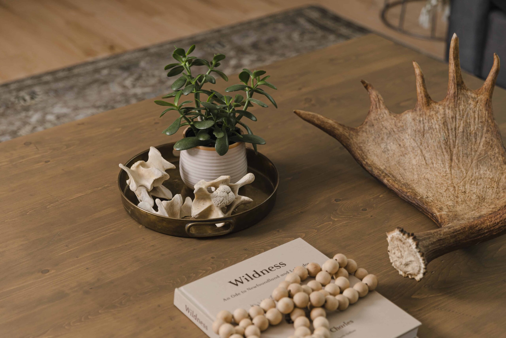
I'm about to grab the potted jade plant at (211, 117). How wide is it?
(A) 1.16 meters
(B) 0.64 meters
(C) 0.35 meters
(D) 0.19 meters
D
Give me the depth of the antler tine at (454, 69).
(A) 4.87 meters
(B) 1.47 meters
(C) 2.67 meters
B
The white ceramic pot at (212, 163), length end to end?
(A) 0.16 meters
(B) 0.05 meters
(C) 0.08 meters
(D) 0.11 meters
D
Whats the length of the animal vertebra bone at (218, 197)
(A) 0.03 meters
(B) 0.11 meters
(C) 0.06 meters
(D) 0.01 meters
B
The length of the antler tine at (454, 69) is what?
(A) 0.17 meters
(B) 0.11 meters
B
